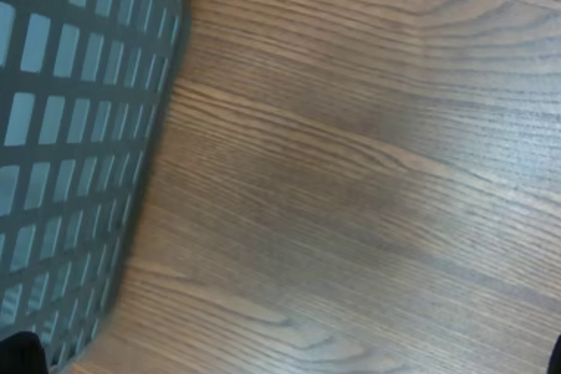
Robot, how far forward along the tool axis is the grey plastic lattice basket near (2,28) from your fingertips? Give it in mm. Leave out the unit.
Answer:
133
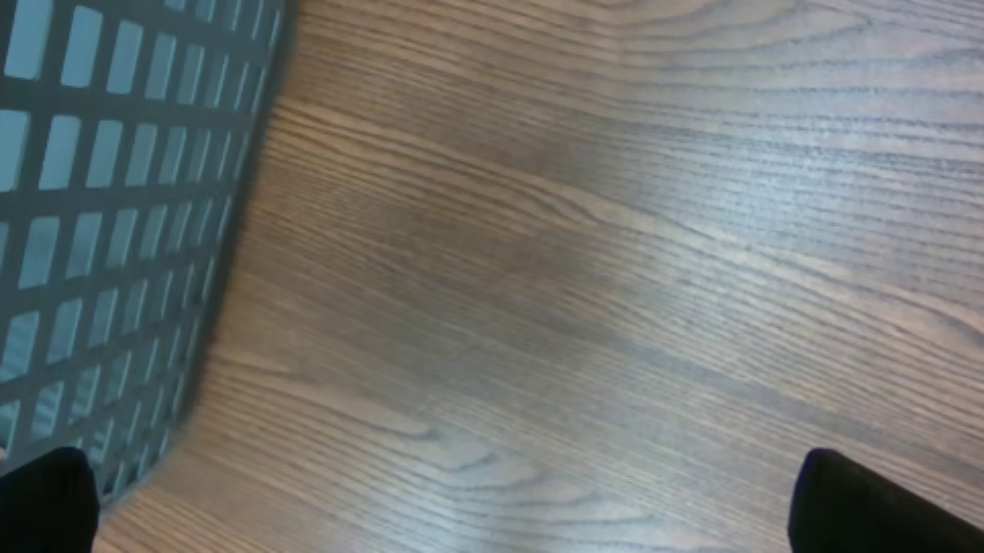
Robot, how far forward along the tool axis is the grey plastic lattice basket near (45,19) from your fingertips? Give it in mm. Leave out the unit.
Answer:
137
